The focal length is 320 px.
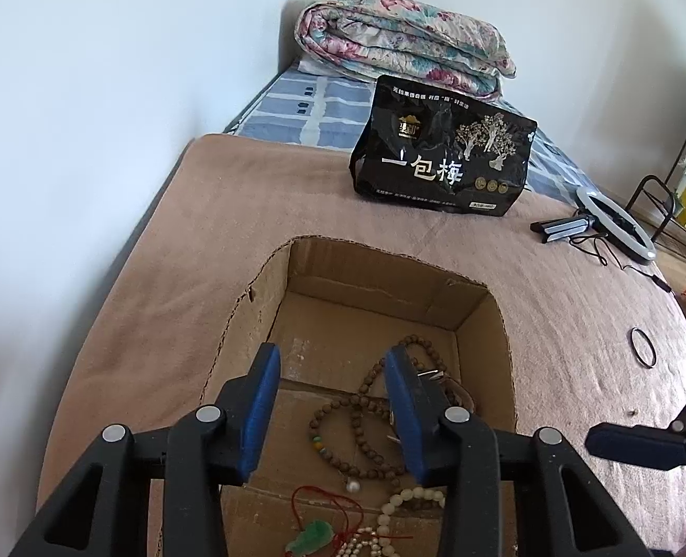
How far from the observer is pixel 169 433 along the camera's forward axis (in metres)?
0.066

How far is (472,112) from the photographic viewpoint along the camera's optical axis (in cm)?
32.4

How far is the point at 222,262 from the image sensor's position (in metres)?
0.279

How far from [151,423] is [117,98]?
0.276 meters

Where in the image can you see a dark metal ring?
(642, 348)

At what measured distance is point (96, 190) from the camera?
8.47 inches

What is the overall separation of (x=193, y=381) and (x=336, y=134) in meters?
0.483

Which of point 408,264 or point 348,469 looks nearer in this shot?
point 348,469

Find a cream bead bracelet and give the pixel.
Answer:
[396,532]

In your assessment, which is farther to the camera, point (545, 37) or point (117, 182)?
point (545, 37)

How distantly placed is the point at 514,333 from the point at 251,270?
0.258 m

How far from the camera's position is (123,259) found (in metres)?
0.279

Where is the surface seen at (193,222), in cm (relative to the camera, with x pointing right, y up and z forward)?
(-15.5, 5.8, 30.7)

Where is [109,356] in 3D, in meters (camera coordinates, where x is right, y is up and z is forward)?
(-0.175, -0.061, 0.193)

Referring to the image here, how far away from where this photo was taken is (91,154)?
0.646 feet

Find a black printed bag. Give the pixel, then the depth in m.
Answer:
[444,155], 0.352 m

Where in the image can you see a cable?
[606, 257]

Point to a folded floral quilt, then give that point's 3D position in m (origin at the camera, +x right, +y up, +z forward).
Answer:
(402, 40), at (0.191, 0.724, 0.781)

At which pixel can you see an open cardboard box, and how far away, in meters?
(480, 307), 0.236 meters

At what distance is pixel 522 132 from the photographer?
1.133 ft

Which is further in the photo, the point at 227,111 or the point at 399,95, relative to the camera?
the point at 227,111

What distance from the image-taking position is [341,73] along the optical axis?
0.854 metres

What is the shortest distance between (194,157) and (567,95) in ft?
5.957
